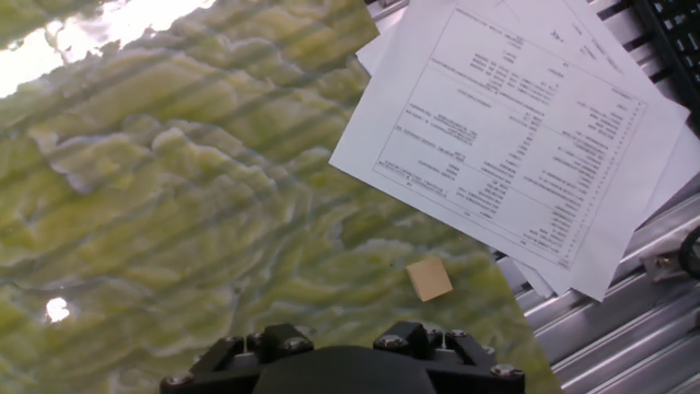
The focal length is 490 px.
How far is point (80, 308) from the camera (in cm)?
45.8
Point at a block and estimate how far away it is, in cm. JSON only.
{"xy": [431, 284], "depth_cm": 46.8}
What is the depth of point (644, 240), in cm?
48.9
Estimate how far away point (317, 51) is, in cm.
47.5
